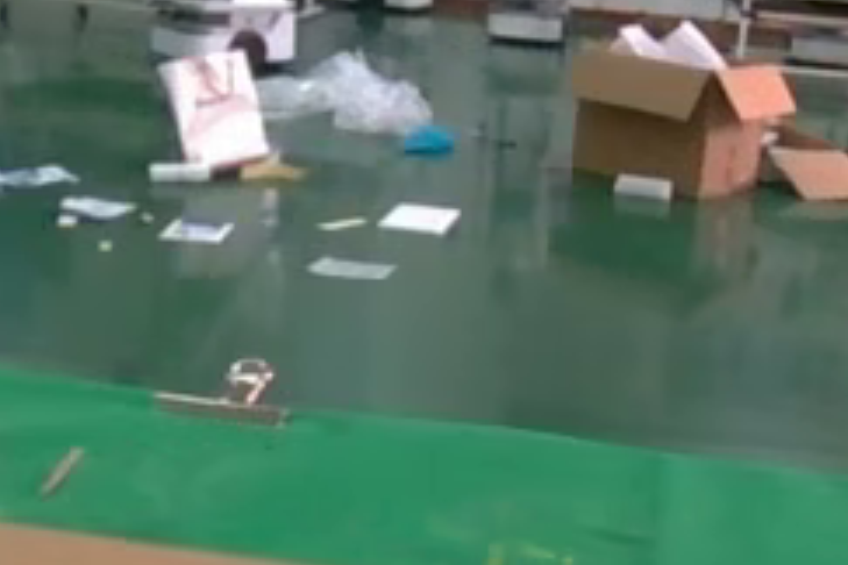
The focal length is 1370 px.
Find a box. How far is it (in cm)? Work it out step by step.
Position in the image: (678, 123)
Endpoints: (578, 115), (762, 135)
Size in pixels = sqrt((762 - 578)^2 + (135 - 115)^2) = 185 px
True size ≈ 56.2 cm
Depth = focal length * true size / size in pixels = 1370 * 56.2 / 185 = 416.2 cm
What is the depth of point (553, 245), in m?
3.60
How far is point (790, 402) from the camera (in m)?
2.83
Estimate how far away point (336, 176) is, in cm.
398.7
